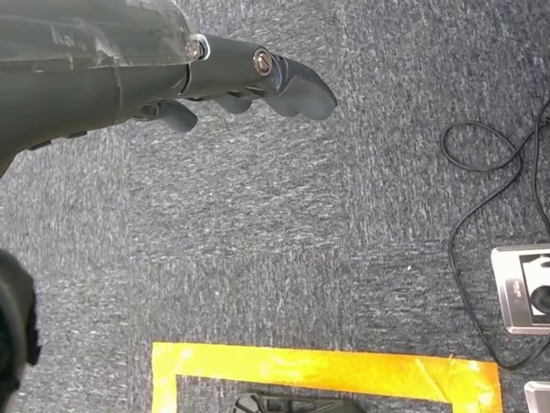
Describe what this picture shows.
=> A dark robotic hand reaches over a grey carpeted floor with an orange-yellow tape outline at the bottom, and a black cable and silver devices on the right.
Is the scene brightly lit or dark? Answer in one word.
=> Bright
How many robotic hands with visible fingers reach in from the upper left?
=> There is one robotic hand reaching in from the upper left.
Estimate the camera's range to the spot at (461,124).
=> Approximately 0.585 m.
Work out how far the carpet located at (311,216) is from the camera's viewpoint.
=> Approximately 0.618 m.
